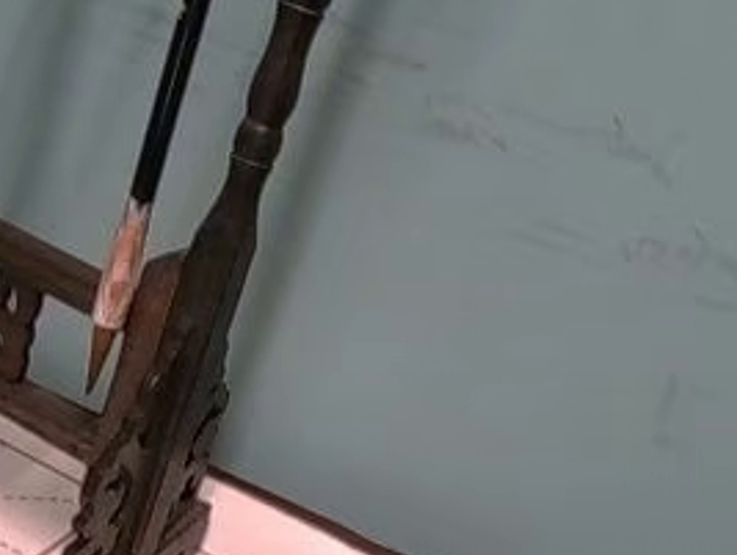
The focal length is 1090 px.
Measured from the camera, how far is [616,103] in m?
0.376

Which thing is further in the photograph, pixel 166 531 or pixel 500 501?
pixel 500 501

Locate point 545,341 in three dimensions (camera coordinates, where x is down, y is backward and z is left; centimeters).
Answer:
(2.4, -40.0, -6.5)

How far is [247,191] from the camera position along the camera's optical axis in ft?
0.963

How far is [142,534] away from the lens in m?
0.322

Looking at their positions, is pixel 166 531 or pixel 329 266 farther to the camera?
pixel 329 266

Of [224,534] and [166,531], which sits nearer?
[166,531]

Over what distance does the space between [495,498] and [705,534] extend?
80 millimetres

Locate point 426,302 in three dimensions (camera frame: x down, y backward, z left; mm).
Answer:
(10, -410, -22)

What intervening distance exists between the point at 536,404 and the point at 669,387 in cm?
4.9

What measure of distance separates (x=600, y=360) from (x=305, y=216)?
12.2cm

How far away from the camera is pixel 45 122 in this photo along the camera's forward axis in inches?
17.34

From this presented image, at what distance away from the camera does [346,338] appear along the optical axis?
42.2 centimetres

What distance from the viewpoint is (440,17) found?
38.7 cm

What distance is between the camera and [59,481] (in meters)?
0.398

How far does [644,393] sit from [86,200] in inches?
9.07

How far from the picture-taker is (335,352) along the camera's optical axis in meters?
0.424

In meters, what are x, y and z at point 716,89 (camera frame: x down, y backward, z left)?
(-0.061, -0.366, -0.114)

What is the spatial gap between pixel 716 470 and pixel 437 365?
0.361ft

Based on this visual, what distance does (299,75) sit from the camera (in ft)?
0.937

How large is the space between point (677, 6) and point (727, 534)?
18.8 centimetres
